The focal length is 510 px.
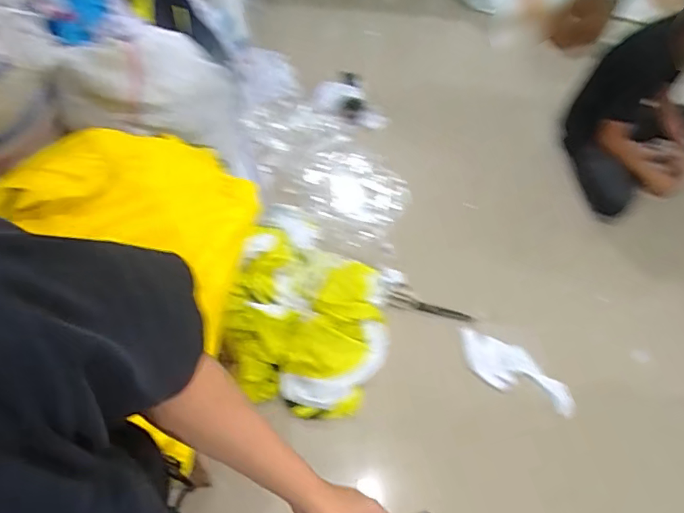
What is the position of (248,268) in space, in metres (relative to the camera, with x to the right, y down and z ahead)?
(-0.281, 0.038, 1.516)

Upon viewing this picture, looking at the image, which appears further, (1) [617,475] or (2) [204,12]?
(1) [617,475]

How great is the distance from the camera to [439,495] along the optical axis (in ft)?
5.25

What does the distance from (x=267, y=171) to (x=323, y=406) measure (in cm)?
102.0

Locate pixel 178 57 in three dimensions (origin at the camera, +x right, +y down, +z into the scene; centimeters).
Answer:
(-35.1, -42.7, 108.0)

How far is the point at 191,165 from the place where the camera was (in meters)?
0.96

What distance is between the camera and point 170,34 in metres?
1.07

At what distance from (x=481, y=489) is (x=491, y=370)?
0.37 meters

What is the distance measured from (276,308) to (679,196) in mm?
1804

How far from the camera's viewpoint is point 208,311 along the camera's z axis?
86.0 cm

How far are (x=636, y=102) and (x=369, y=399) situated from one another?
158.7cm

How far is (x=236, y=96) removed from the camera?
1.22 m

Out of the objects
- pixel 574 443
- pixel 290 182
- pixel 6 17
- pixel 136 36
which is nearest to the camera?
pixel 6 17

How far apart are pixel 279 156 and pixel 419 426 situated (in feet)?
3.76

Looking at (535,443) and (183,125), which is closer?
(183,125)

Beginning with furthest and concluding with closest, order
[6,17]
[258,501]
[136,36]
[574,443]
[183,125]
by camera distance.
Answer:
[574,443]
[258,501]
[183,125]
[136,36]
[6,17]

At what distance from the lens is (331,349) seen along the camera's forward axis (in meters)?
1.51

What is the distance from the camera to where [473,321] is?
1.71 meters

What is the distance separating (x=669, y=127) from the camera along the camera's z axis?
7.117ft

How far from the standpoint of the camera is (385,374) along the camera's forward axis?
66.92 inches

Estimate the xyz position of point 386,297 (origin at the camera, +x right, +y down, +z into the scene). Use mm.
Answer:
(149, 138, 1701)

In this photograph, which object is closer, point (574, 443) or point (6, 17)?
point (6, 17)

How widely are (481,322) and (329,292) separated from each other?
536 millimetres
